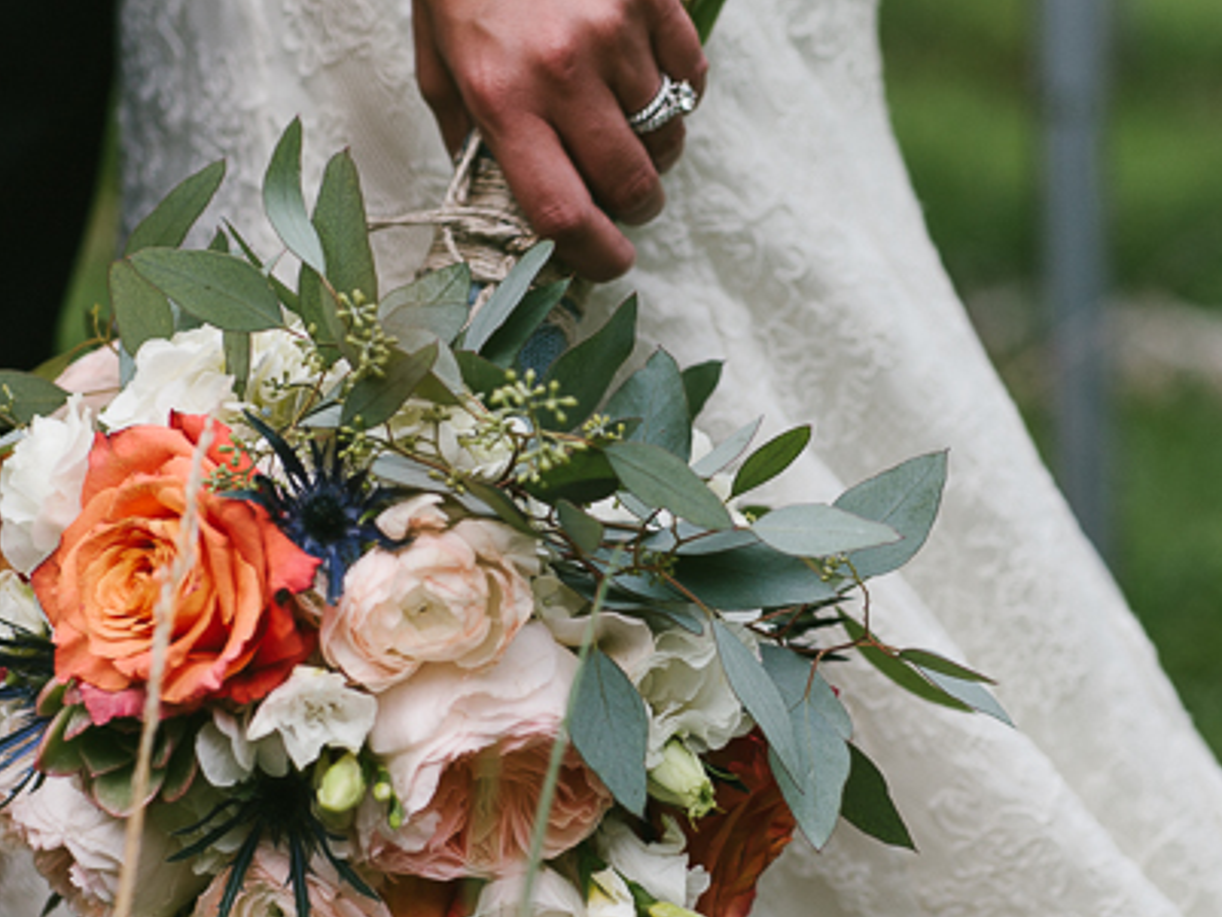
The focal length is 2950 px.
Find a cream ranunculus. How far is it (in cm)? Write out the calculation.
Location: (431, 595)
Endpoints: (324, 653), (531, 543)
Size in pixels = sqrt((531 - 324)**2 + (653 - 543)**2) = 234 px
Physical size ~ 6.5 cm
Depth = focal length * physical size / size in pixels = 2950 * 6.5 / 234 = 81.9 cm
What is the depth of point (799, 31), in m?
1.04
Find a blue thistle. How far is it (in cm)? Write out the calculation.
Location: (321, 507)
Endpoints: (251, 415), (361, 555)
Size in pixels = sqrt((361 - 251)**2 + (555 - 415)**2) = 178 px
Physical size ~ 5.1 cm
Depth = focal length * physical size / size in pixels = 2950 * 5.1 / 178 = 84.5 cm
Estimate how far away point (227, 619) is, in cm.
80.9
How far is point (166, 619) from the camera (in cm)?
78.2
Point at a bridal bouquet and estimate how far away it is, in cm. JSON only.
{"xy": [382, 635], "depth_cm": 81.3}
